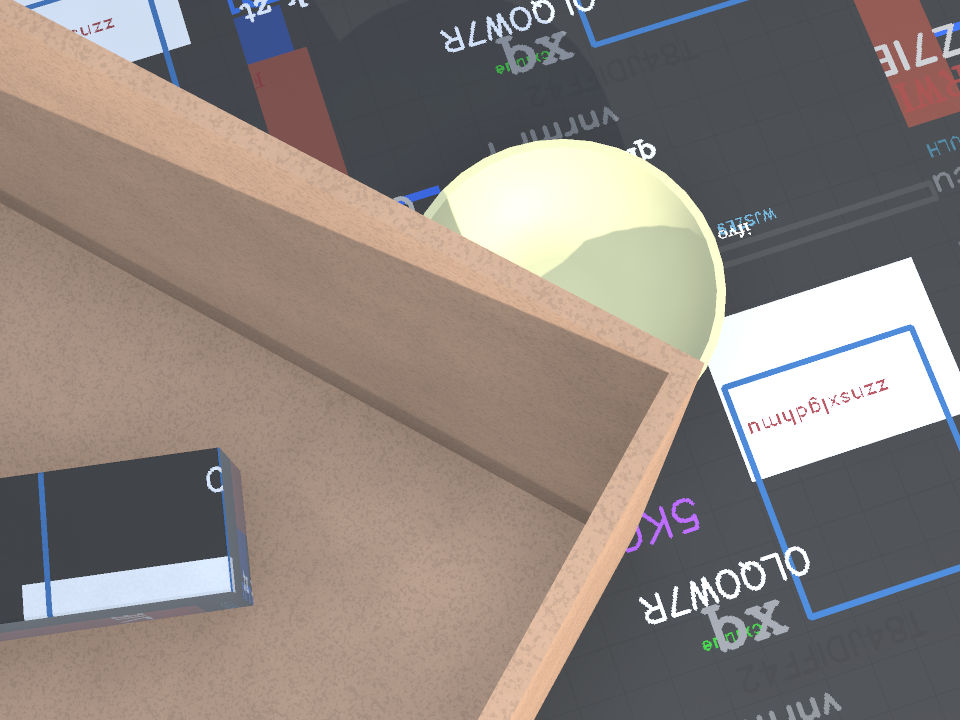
Q: What's the spatial distance between the point at (x=170, y=266) and the point at (x=503, y=445)? Give it in meters.
A: 0.121
Q: please estimate depth for the point at (x=170, y=266)
Give it in meters.
A: 0.504
Q: distance from camera to the point at (x=349, y=479)? Give it in meters.
A: 0.537
Q: distance the point at (x=349, y=479) and the point at (x=271, y=330)
Give it in meters.
A: 0.060
Q: Find the depth of the point at (x=78, y=604). Give it in meters.
A: 0.489
Q: distance camera the point at (x=503, y=445)
Give it in meters.
A: 0.481
Q: i need the depth for the point at (x=271, y=330)
Give it in meters.
A: 0.512
